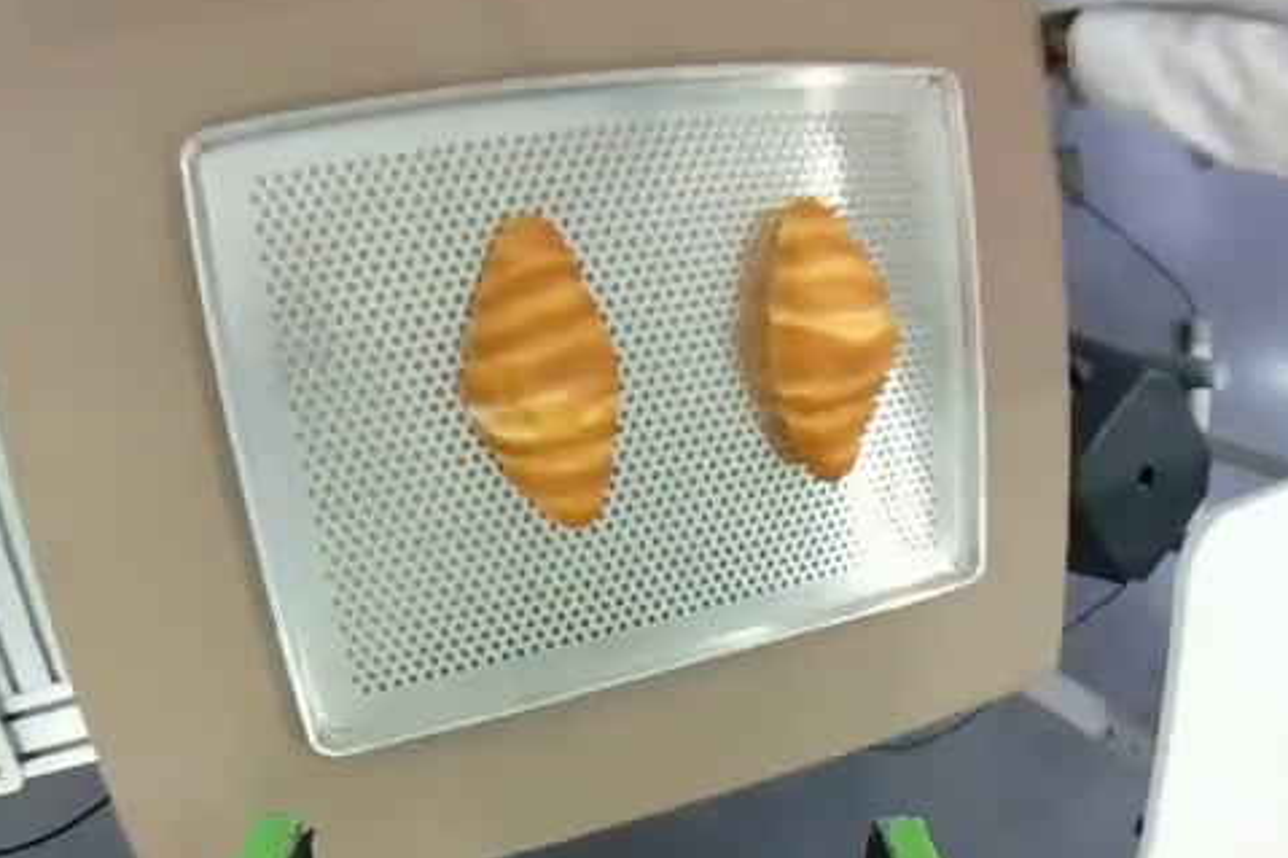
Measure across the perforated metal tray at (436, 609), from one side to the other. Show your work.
Real span ~ 30.9 cm
Edge pixels: (559, 80), (663, 668)
Apparent span = sqrt((663 - 559)**2 + (668 - 80)**2) = 597 px
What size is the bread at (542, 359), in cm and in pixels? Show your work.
Real span ~ 12.6 cm
Edge pixels: (529, 498), (555, 227)
Apparent span = sqrt((555 - 529)**2 + (498 - 227)**2) = 272 px
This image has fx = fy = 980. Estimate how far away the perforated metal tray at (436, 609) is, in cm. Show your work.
Depth = focal length * real span / apparent span = 980 * 30.9 / 597 = 50.7 cm
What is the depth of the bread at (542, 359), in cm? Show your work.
Depth = focal length * real span / apparent span = 980 * 12.6 / 272 = 45.4 cm
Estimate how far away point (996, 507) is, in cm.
57.6
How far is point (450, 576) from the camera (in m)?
0.485
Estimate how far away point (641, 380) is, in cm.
48.4
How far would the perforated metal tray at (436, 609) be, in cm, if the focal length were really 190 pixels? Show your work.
Depth = focal length * real span / apparent span = 190 * 30.9 / 597 = 9.8 cm
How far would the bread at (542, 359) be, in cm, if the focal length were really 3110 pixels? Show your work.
Depth = focal length * real span / apparent span = 3110 * 12.6 / 272 = 144.1 cm
